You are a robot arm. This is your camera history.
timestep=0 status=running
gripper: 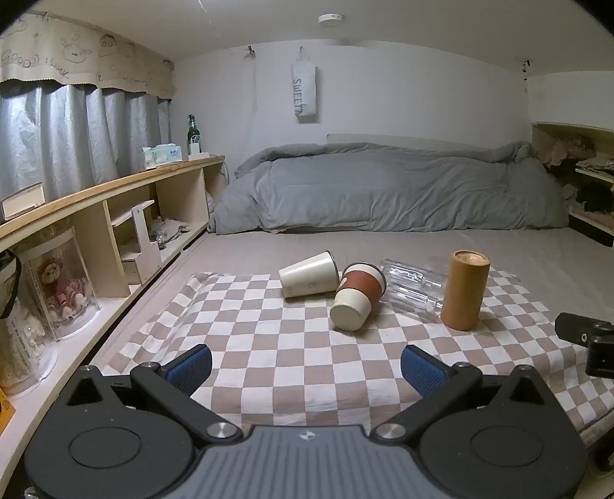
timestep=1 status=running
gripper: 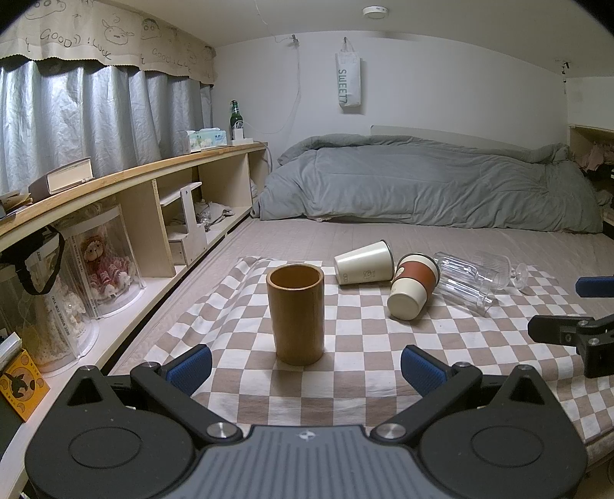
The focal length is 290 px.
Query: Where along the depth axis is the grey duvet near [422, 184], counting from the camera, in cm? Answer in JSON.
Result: {"answer_cm": 111.6}
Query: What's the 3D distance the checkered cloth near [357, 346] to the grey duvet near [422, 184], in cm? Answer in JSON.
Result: {"answer_cm": 96.8}
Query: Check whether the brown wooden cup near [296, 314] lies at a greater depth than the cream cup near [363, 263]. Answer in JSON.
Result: {"answer": false}
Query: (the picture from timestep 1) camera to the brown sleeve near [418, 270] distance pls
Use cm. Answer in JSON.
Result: {"answer_cm": 45.9}
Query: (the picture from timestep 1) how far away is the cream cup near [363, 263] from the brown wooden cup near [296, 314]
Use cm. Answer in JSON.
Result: {"answer_cm": 23.7}
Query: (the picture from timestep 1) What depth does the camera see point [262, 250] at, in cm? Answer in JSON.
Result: {"answer_cm": 88.3}
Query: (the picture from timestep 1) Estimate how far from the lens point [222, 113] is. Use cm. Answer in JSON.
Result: {"answer_cm": 136.5}
